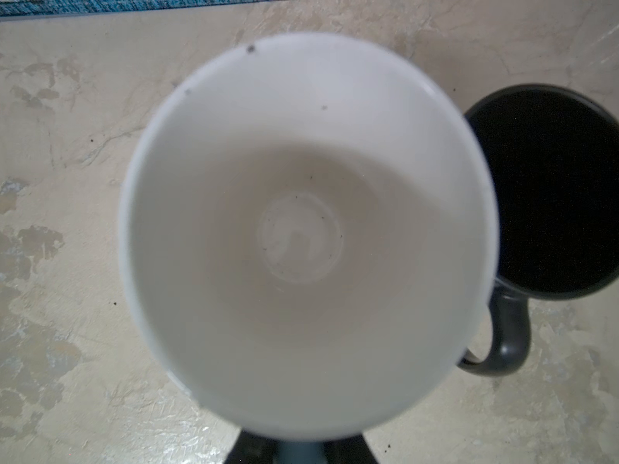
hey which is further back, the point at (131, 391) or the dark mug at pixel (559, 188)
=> the point at (131, 391)
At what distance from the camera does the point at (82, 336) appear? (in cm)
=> approximately 19.2 cm
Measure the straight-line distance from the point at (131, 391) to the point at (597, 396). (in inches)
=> approximately 13.0 in
